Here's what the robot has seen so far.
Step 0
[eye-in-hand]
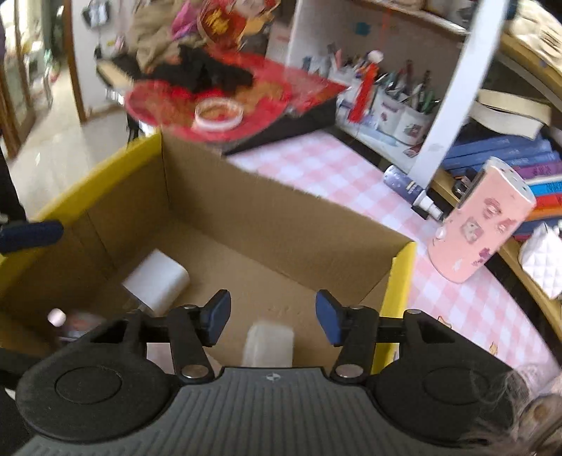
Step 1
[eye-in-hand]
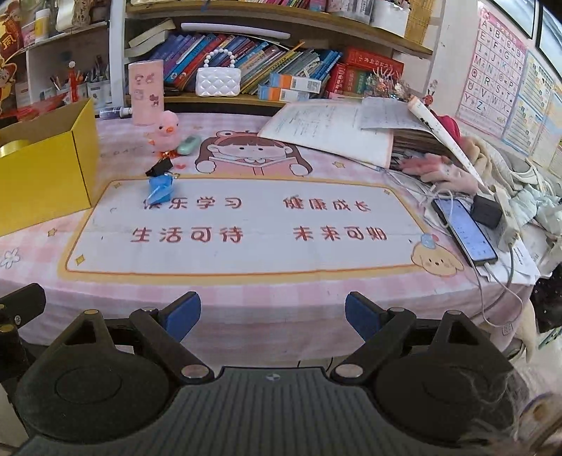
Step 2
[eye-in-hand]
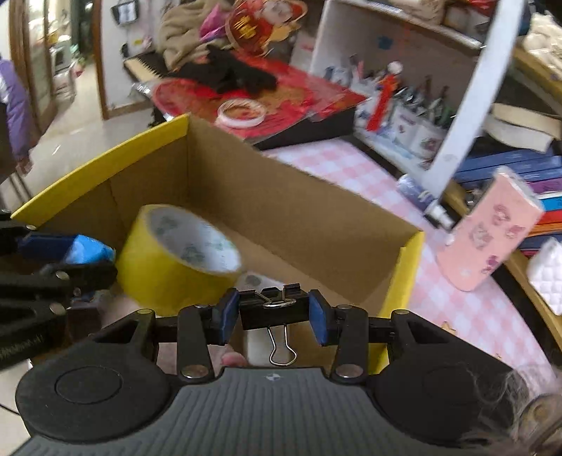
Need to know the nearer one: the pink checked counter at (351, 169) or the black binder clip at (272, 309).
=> black binder clip
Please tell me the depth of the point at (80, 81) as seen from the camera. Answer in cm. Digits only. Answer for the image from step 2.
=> 266
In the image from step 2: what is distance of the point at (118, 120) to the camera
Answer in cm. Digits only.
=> 188
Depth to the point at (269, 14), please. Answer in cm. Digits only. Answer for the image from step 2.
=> 47
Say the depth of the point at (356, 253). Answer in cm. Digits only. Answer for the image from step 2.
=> 21
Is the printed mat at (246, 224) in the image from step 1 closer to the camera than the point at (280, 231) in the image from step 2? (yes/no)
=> No.
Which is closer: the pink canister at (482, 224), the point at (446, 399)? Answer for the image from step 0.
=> point at (446, 399)
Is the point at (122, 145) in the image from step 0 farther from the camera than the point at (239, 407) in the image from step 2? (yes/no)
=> Yes.
